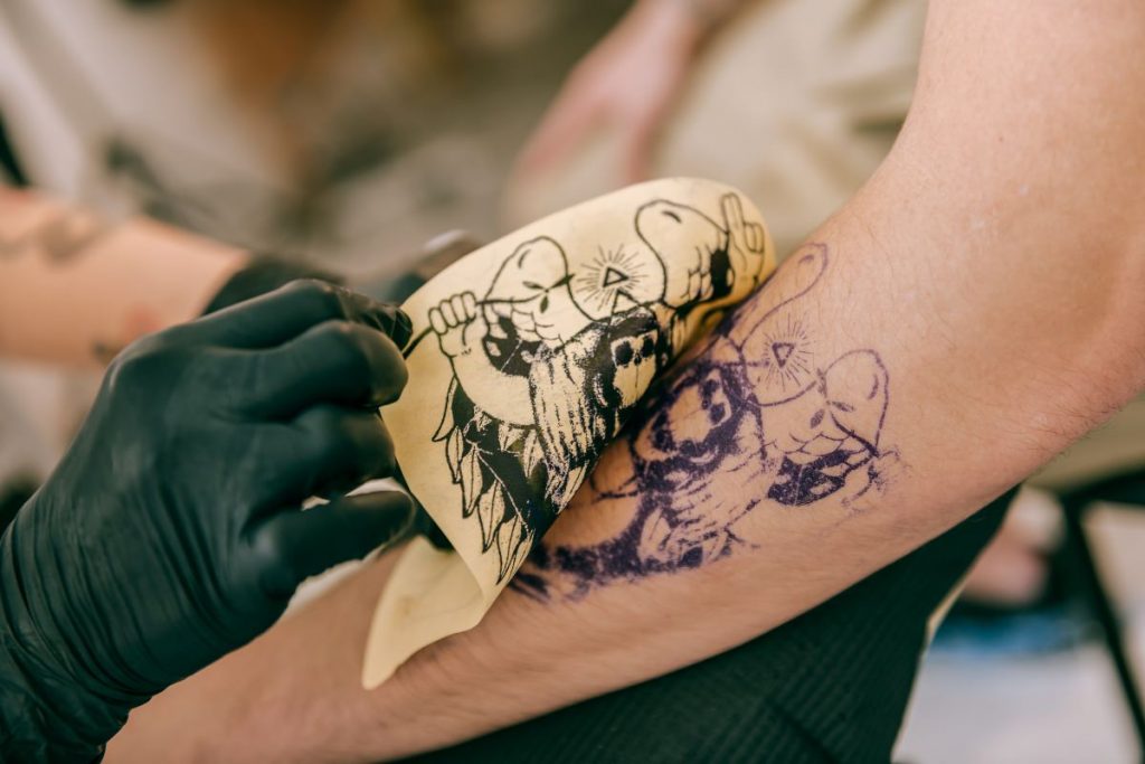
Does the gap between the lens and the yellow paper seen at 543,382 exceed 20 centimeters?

yes

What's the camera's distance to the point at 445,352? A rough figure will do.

approx. 26 centimeters

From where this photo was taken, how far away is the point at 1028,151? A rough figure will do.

approx. 22 centimeters

